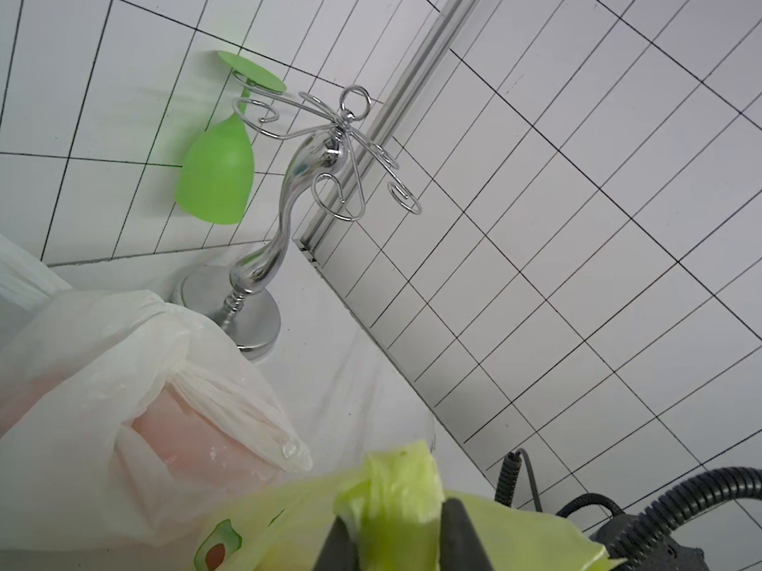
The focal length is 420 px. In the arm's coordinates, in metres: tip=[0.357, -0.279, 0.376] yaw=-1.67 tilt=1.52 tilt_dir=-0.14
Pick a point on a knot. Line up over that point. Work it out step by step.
Knot: at (402, 501)
Spot straight below the gripper: (394, 517)
Offset right in the image ≈ -0.006 m
Offset up in the image ≈ -0.006 m (as if seen from straight overhead; perspective puts the point's pixel above the landing spot)
Image right, in the arm's axes = (cos(yaw), sin(yaw)) = (cos(-1.67), sin(-1.67)) = (-0.099, -0.995)
Image up, in the arm's axes = (-sin(yaw), cos(yaw)) = (0.995, -0.099)
Move = offset right * image right + offset up * image up = -0.006 * (-0.099, -0.995) + (-0.006) * (0.995, -0.099) = (-0.005, 0.007) m
Target = tip + move = (0.357, -0.279) + (-0.005, 0.007) = (0.352, -0.272) m
Distance to move = sqrt((-0.005)^2 + 0.007^2) = 0.009 m
Already lined up (within 0.02 m)? 0.009 < 0.02, so yes
